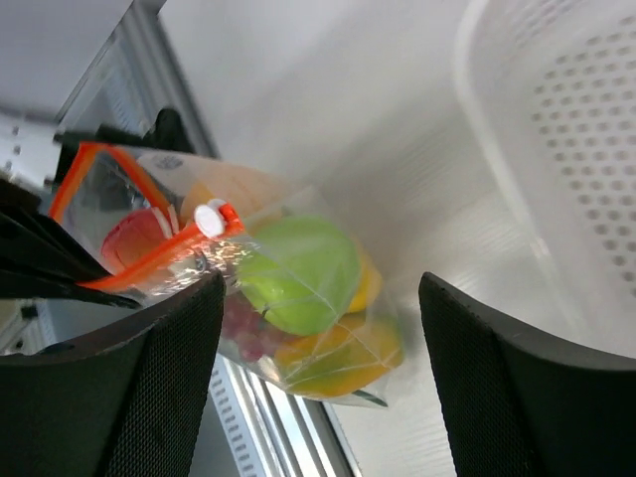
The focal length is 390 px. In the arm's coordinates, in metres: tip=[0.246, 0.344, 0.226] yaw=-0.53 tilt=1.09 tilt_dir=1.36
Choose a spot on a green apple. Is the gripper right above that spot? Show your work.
Green apple: at (303, 273)
Spot straight below the gripper: (452, 284)
Gap right in the picture ~ -0.057 m
Gap up in the picture ~ 0.007 m
Picture right, in the arm's axes = (cos(yaw), sin(yaw)) = (cos(-0.53), sin(-0.53)) = (0.863, -0.506)
Picture up, in the arm's axes = (-sin(yaw), cos(yaw)) = (0.506, 0.863)
Move = gap right * picture right + gap up * picture up = -0.057 * (0.863, -0.506) + 0.007 * (0.506, 0.863) = (-0.046, 0.035) m
New position = tip + move = (0.246, 0.344) + (-0.046, 0.035) = (0.200, 0.379) m
Distance to move = sqrt((-0.046)**2 + 0.035**2) = 0.058 m
Lined up (within 0.02 m)? 0.058 >= 0.02, so no
